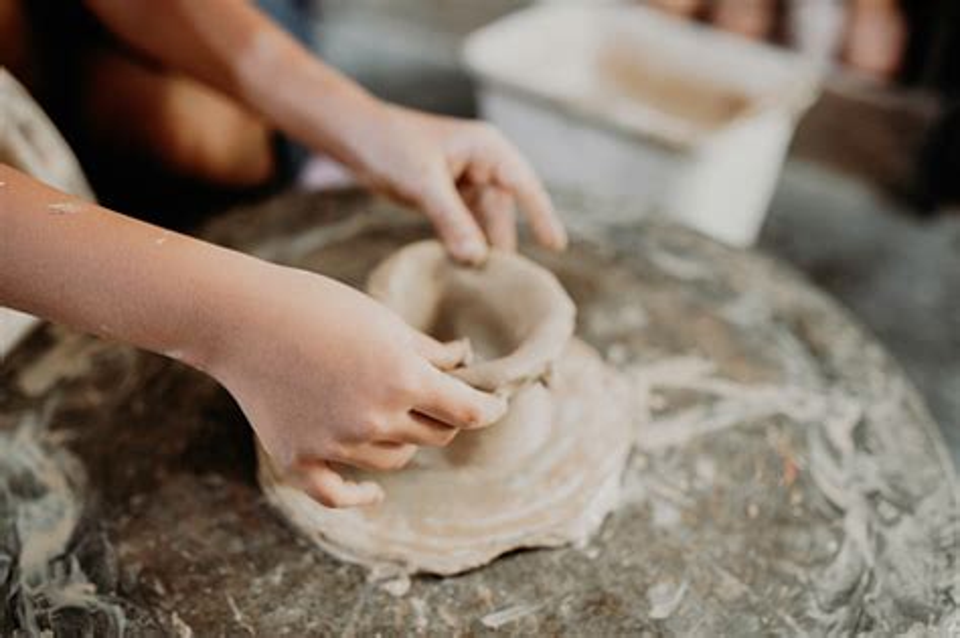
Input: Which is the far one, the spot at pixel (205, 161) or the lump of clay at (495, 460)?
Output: the spot at pixel (205, 161)
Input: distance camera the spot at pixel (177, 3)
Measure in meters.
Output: 0.886 m
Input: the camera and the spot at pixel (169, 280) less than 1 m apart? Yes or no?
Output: yes
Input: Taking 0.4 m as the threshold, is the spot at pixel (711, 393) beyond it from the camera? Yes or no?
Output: yes
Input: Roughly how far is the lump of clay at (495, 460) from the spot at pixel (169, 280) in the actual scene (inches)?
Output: 8.0 in
